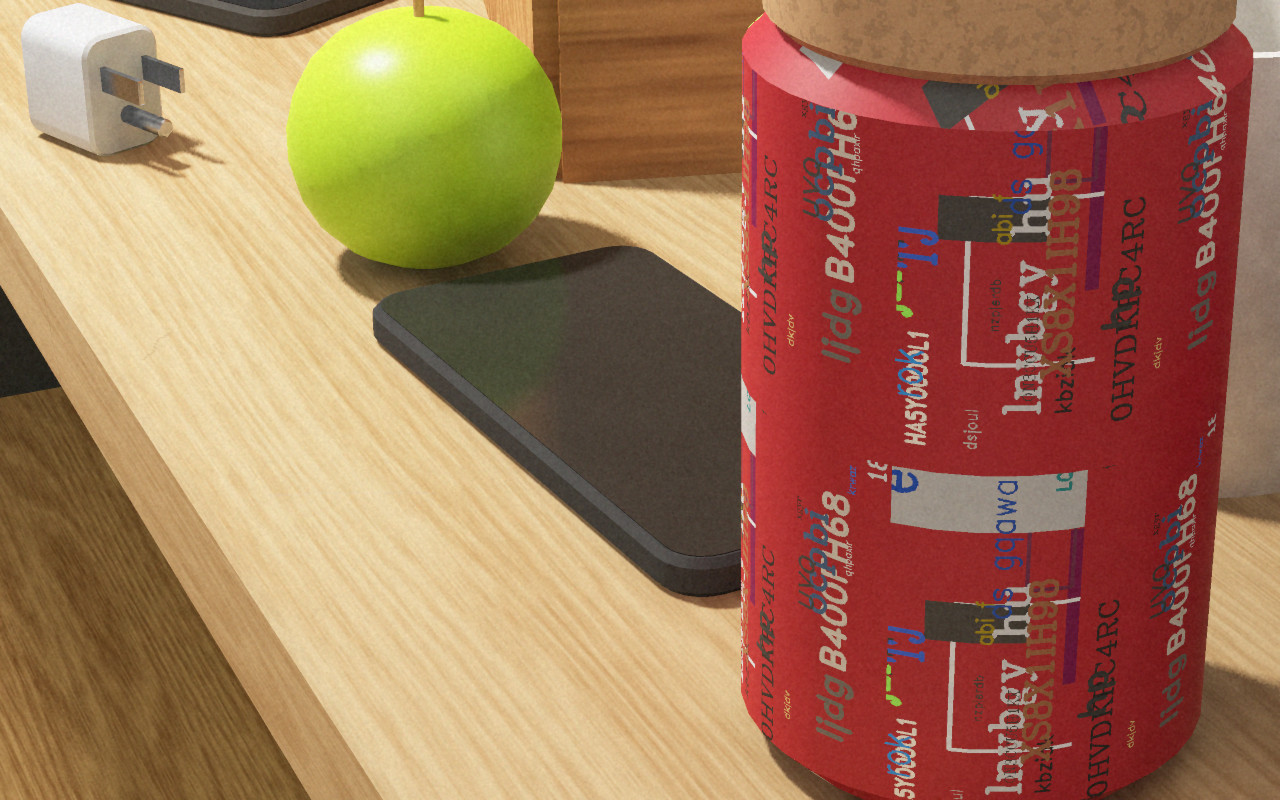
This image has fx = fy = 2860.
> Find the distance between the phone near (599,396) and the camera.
I'd say 58 cm.
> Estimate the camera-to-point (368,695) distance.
Looks like 49 cm.
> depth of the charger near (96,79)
72 cm or so.
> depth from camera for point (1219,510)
Depth: 55 cm.
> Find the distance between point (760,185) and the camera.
Somewhere near 43 cm.
